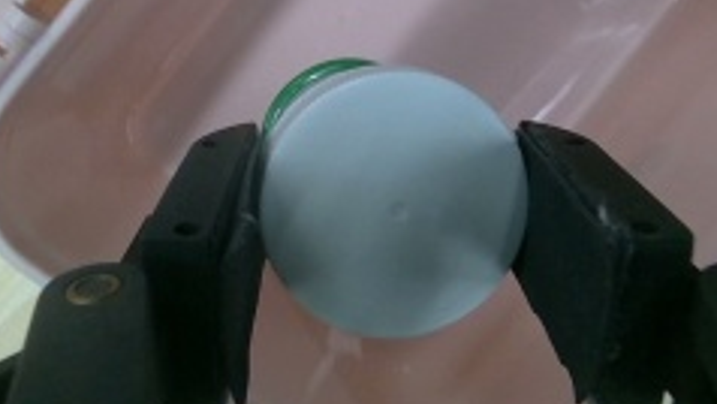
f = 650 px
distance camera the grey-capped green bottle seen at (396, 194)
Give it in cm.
9.4 cm
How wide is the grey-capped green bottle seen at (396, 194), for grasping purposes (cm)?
3.9 cm
